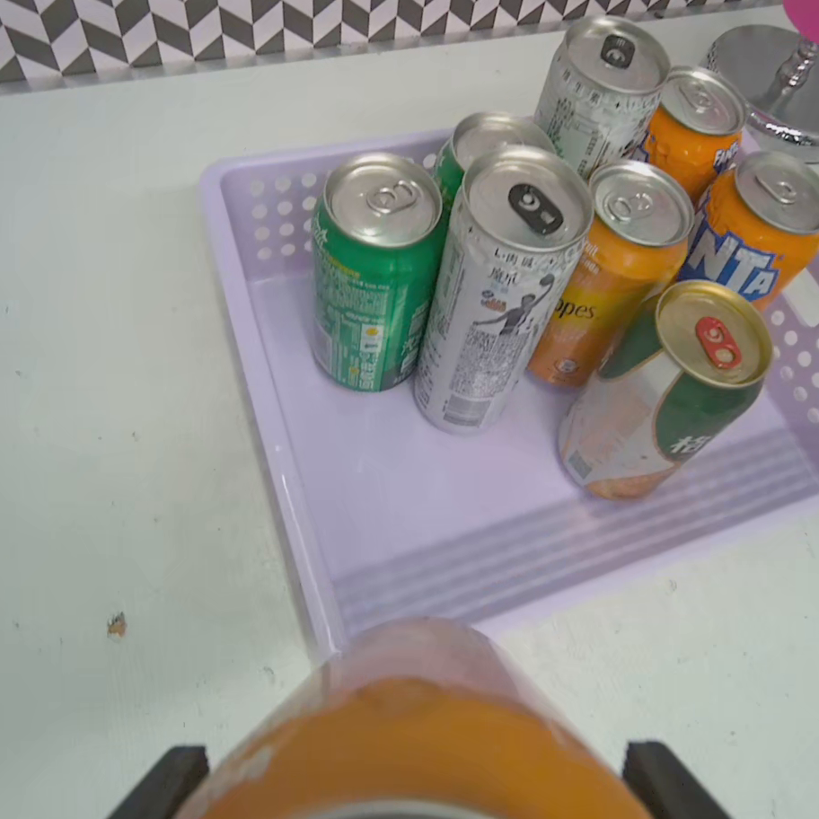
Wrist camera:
<question>the silver can at 524,205, width
(in centimetres)</question>
<answer>5.2 centimetres</answer>
<question>hey which is further back, the silver can at 524,205 or the orange can at 644,215</question>
<answer>the orange can</answer>
<question>What is the longest dimension of the silver can at 524,205, in centimetres?</question>
<answer>15.0 centimetres</answer>
